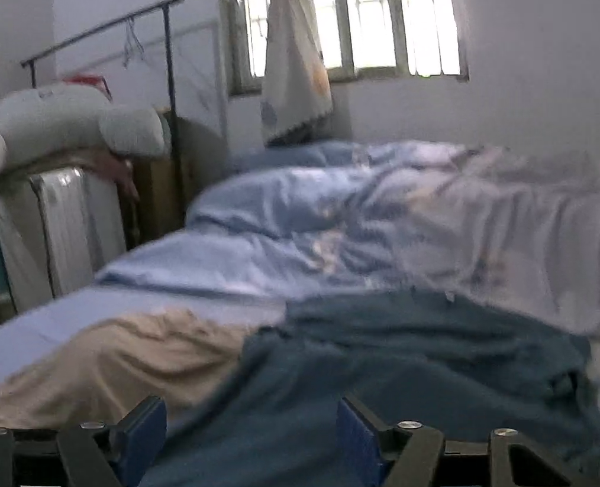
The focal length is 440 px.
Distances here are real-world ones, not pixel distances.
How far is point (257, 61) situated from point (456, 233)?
115.8 centimetres

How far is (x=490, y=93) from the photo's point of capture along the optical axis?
4.316 feet

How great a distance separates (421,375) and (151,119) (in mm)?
1188

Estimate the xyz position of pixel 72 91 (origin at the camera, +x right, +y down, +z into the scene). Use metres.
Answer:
(-0.758, -0.549, 1.315)

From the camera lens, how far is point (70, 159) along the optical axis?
1.273 m

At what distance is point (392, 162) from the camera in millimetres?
1247

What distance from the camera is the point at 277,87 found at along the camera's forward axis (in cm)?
147.9

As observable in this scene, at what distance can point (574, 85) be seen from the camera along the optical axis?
3.863ft

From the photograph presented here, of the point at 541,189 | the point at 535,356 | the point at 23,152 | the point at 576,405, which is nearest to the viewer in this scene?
the point at 576,405

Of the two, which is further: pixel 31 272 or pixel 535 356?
pixel 31 272

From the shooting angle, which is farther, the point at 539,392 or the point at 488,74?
the point at 488,74

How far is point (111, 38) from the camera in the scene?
184.2cm

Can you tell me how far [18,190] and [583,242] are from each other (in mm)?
1551

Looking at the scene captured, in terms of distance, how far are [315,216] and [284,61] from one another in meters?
0.639

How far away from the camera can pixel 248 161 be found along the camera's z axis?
1.552 meters

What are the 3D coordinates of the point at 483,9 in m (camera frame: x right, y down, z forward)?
(0.630, -0.799, 1.250)

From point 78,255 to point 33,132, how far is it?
1.433 feet

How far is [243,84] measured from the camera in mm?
1737

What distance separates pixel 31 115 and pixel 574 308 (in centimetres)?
155.7

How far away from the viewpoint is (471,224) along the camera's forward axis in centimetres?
95.2

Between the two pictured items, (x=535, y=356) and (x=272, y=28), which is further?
(x=272, y=28)

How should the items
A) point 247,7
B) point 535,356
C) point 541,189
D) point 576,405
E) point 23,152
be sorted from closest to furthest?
point 576,405 → point 535,356 → point 541,189 → point 23,152 → point 247,7

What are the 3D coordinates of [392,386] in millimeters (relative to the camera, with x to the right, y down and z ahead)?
(105, 155, 462)
